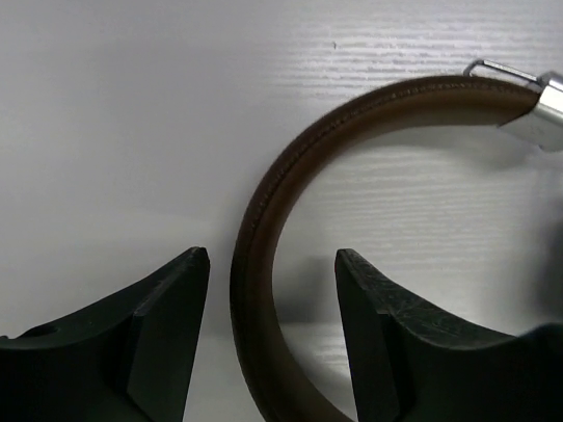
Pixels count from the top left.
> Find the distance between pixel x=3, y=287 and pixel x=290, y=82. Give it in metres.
0.145 metres
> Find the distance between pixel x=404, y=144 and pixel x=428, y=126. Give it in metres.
0.012 metres
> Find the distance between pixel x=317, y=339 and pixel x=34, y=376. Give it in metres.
0.130 metres
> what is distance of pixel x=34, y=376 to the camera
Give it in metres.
0.050 metres
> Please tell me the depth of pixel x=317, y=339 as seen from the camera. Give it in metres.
0.167 metres
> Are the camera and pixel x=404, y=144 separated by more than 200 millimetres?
nope
